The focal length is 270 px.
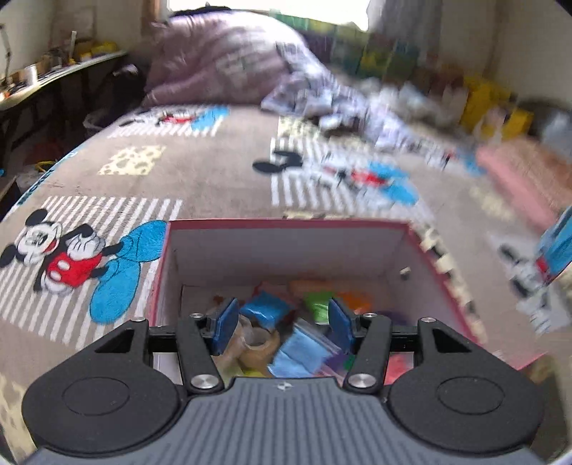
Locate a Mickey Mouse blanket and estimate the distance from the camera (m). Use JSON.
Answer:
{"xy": [179, 172], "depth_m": 0.514}

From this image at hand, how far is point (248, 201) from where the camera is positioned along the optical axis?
0.47 m

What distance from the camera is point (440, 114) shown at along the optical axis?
1075mm

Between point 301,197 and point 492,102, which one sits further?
point 492,102

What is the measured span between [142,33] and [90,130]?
0.65m

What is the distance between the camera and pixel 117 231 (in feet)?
1.21

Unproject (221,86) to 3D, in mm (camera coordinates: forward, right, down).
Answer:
(838, -223, -547)

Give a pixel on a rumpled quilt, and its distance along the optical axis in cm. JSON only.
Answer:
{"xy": [229, 61], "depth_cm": 82.2}

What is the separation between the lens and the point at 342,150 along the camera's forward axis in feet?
2.26

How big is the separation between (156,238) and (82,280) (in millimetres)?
134

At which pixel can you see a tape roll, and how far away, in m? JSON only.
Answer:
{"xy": [256, 345], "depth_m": 0.246}

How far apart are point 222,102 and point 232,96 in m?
0.04

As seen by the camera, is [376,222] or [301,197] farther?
[301,197]

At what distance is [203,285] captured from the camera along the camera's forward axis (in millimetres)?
320

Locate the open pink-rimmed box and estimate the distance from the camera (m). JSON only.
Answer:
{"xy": [286, 226], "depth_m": 0.279}

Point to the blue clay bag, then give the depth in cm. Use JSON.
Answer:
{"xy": [266, 309], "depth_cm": 26.5}

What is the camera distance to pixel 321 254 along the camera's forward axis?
0.32m

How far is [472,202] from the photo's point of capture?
61.0 centimetres

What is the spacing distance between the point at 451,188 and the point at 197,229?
2.274 ft

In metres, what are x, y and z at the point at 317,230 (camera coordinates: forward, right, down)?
(0.289, 0.037, -0.009)

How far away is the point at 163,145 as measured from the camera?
1.971 feet

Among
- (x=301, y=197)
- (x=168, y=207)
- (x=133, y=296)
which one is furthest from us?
(x=301, y=197)
